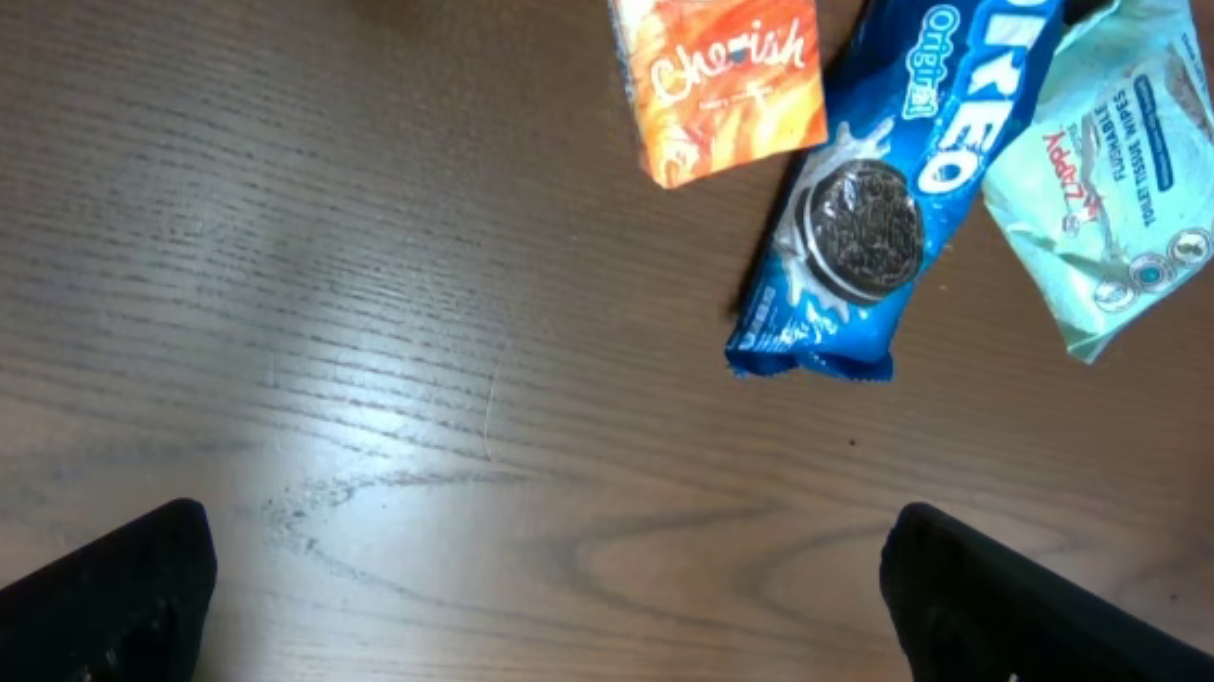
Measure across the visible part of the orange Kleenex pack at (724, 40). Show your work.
Physical span ≈ 5.3 cm
Edge pixels: (617, 46), (816, 36)
Span in the image = sqrt((816 - 617)^2 + (46 - 36)^2) = 199 px
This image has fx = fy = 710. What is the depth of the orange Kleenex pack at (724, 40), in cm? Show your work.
Distance from the camera = focal length * physical span / span in the image = 710 * 5.3 / 199 = 18.9 cm
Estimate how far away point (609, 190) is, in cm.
22.9
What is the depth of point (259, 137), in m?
0.20
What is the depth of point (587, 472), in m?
0.28
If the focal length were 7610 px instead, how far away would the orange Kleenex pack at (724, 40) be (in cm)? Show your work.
Distance from the camera = focal length * physical span / span in the image = 7610 * 5.3 / 199 = 202.7 cm
